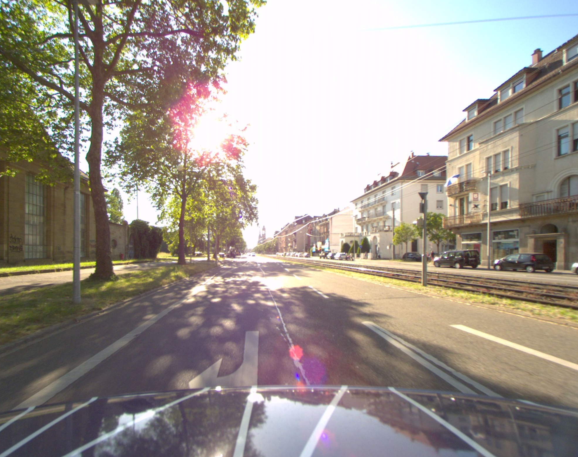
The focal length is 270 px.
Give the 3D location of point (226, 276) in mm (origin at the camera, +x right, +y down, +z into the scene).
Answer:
(-4426, 3286, 17627)

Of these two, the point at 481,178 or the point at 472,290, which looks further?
the point at 481,178

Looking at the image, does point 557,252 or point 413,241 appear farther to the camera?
point 413,241

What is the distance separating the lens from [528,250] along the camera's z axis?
26.5 metres

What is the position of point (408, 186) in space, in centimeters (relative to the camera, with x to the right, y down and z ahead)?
(2297, -800, 5775)

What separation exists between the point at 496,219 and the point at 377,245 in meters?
28.0

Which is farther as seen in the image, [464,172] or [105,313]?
[464,172]

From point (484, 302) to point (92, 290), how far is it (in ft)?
41.8

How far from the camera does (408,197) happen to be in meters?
57.6

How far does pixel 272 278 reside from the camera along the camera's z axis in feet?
50.0

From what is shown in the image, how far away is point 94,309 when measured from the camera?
22.2ft

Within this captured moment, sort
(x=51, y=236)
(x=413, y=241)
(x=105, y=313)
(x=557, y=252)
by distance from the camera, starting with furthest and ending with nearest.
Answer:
(x=413, y=241) > (x=557, y=252) > (x=51, y=236) > (x=105, y=313)

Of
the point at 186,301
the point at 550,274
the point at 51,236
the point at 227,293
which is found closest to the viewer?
the point at 186,301

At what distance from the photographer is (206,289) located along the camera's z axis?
461 inches

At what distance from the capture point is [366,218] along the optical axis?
69651mm

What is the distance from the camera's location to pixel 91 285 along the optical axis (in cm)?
961

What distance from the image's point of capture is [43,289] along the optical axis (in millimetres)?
9231

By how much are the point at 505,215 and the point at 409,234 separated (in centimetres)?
2055

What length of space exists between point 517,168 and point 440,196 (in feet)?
108

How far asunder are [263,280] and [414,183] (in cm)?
5176

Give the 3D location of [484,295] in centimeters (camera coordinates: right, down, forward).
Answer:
(645, 232, 977)

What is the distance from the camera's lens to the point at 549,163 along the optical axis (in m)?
25.7

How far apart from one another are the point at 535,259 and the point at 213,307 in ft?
81.8
